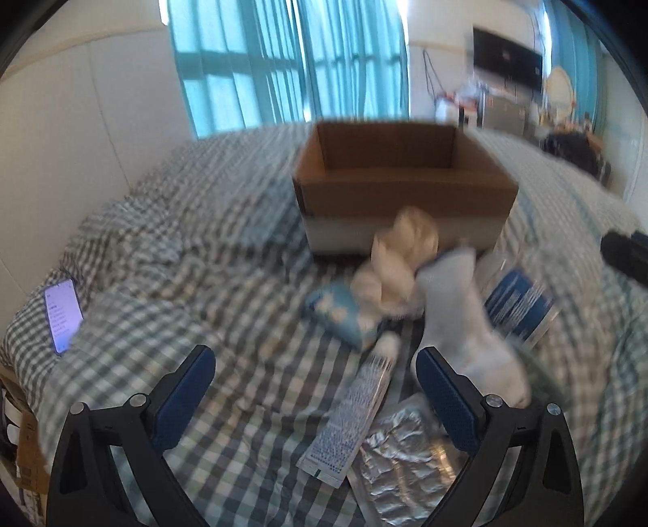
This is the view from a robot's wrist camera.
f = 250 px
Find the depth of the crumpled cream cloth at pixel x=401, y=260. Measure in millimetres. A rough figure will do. 197 mm.
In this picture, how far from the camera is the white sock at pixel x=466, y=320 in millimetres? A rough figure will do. 139 mm.
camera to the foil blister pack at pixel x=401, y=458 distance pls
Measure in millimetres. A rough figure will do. 121 mm.
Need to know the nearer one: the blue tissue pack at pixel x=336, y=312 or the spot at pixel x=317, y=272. The blue tissue pack at pixel x=336, y=312.
